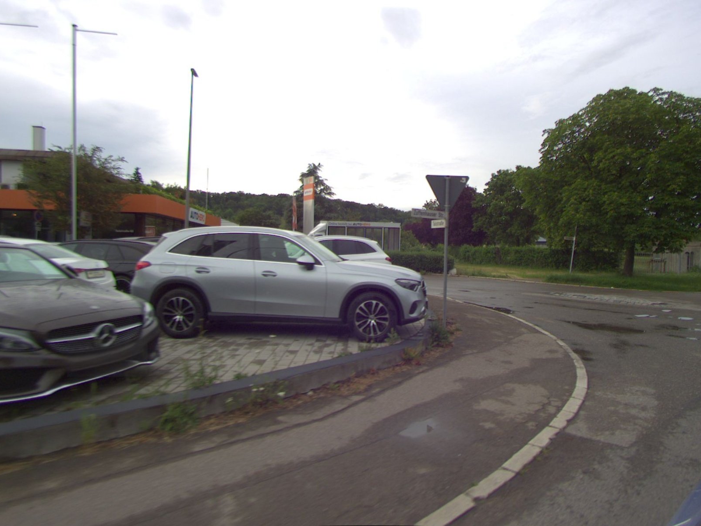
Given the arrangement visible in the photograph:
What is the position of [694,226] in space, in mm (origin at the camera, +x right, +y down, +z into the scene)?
(16117, -1652, 19600)

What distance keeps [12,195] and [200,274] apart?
31.0m

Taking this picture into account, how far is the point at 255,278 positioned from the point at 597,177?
21104mm

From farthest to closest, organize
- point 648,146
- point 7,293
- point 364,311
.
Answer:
point 648,146, point 364,311, point 7,293

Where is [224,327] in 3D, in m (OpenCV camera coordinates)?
(-2.09, 1.03, 7.34)

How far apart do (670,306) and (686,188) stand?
10.1 meters

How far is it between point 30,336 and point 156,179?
51383 millimetres

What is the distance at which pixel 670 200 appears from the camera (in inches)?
814

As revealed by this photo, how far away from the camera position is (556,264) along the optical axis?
40211 mm

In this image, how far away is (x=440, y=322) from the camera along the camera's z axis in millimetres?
7991

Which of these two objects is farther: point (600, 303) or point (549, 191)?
point (549, 191)

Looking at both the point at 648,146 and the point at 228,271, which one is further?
the point at 648,146

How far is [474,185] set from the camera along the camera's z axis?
179ft

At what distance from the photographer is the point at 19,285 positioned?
14.2 feet

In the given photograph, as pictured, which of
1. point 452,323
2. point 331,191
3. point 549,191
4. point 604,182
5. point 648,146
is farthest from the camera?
point 331,191

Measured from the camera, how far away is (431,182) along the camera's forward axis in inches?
316

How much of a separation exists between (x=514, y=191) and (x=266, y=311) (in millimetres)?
46716

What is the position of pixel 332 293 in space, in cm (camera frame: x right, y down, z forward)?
(-25, 42, 634)

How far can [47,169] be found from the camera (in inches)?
1018

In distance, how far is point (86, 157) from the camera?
24.6 metres

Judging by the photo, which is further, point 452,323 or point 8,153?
point 8,153

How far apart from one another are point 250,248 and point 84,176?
24348mm

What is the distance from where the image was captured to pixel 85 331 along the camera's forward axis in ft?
12.9
